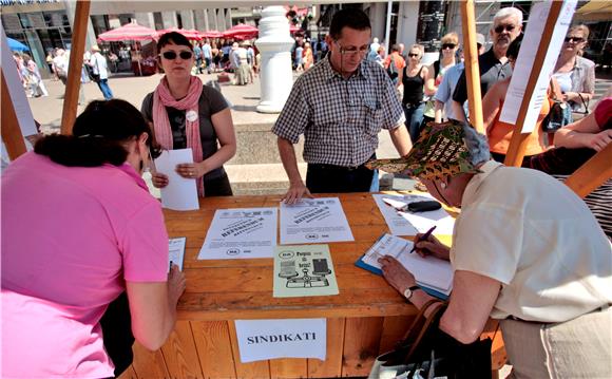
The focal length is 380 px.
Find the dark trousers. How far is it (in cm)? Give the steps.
Position in the image: (338, 178)
Edges: (306, 178), (371, 178)
Apparent size = 371 − 306 = 65 px
Real size ≈ 34.2 cm
Distance = focal length × real size / apparent size = 380 × 34.2 / 65 = 199.9 cm
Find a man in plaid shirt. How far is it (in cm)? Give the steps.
Position in the image: (340, 114)
Edges: (321, 192), (363, 13)
Apparent size = √((363 − 321)² + (192 − 13)²) = 184 px
Real size ≈ 91.5 cm
Distance = focal length × real size / apparent size = 380 × 91.5 / 184 = 189.0 cm
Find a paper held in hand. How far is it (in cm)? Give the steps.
Position in the image: (413, 262)
Edges: (370, 247), (452, 282)
Apparent size = √((452 − 370)² + (282 − 247)²) = 89 px
Real size ≈ 30.6 cm
Distance = focal length × real size / apparent size = 380 × 30.6 / 89 = 130.7 cm
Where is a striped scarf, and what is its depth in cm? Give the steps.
Position in the image: (189, 126)
Edges: (165, 77), (201, 195)
Apparent size = √((201 − 165)² + (195 − 77)²) = 123 px
Real size ≈ 56.5 cm
Distance = focal length × real size / apparent size = 380 × 56.5 / 123 = 174.6 cm
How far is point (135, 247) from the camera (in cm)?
99.2
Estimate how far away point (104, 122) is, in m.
1.08
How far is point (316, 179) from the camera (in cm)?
205.1
